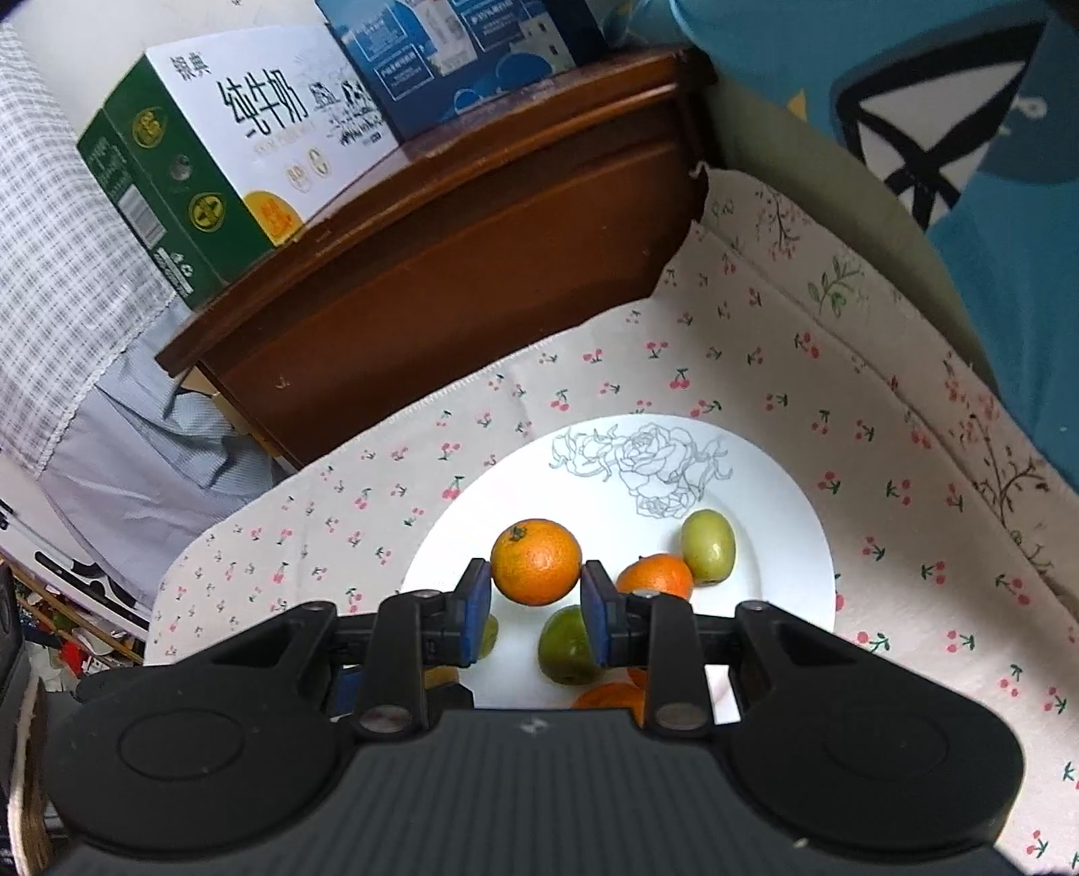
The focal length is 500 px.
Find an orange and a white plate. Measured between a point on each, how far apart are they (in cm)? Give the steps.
Orange: pixel (537, 554), depth ≈ 14.2 cm
White plate: pixel (624, 482), depth ≈ 25.3 cm
Offset across the image ≈ 4.7 cm
Depth offset = 25.3 - 14.2 = 11.1 cm
Total distance = sqrt(offset across the image^2 + depth offset^2) = sqrt(4.7^2 + 11.1^2) = 12.1 cm
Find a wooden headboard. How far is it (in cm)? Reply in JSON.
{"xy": [541, 211], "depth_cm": 31.1}
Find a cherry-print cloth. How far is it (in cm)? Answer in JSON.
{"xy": [769, 333], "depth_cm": 25.0}
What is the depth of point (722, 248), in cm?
27.7
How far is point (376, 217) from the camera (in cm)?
29.0
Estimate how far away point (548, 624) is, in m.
0.195
